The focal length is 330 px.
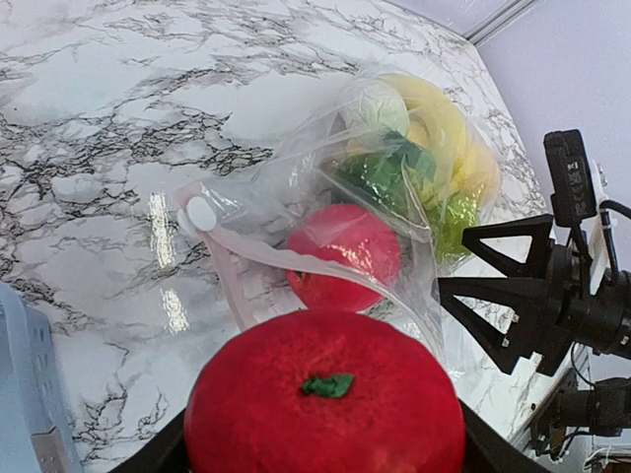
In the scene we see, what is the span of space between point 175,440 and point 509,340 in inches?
7.26

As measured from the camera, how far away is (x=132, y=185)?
0.687 feet

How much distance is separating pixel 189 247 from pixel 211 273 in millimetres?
24

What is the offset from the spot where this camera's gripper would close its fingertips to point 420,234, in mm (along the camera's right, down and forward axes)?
(63, -59, 115)

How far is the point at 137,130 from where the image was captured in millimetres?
219

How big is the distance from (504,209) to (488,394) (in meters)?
0.270

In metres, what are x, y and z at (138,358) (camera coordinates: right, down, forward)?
(-0.118, 0.074, 0.184)

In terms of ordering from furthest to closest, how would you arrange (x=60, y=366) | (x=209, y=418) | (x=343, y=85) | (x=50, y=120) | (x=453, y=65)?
1. (x=453, y=65)
2. (x=343, y=85)
3. (x=50, y=120)
4. (x=60, y=366)
5. (x=209, y=418)

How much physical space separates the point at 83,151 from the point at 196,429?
22.5 cm

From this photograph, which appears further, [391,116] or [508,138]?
[508,138]

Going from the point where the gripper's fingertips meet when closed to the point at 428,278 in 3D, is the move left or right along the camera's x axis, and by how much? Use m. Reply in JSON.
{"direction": "right", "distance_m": 0.069}

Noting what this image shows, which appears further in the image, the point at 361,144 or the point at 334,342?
the point at 361,144

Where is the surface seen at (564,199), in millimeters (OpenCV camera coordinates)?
(137, -25, 153)

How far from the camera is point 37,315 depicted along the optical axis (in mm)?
148

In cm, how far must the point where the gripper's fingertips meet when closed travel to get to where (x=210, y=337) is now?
14.1

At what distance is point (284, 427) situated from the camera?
0.192 feet

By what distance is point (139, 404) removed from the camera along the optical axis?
6.89 inches

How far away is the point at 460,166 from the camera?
26.0cm

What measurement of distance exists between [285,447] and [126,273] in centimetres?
18.5

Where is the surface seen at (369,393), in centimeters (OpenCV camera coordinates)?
(1.0, 3.2, 6.5)

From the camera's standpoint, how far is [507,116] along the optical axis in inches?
22.55

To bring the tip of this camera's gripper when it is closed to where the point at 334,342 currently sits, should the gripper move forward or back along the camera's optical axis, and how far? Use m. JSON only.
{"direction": "back", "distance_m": 0.020}

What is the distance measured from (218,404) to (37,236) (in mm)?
200

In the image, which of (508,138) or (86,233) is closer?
(86,233)

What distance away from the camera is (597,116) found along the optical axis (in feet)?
1.507

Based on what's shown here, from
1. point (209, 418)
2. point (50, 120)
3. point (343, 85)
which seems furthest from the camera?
point (343, 85)

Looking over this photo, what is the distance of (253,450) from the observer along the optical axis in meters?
0.055
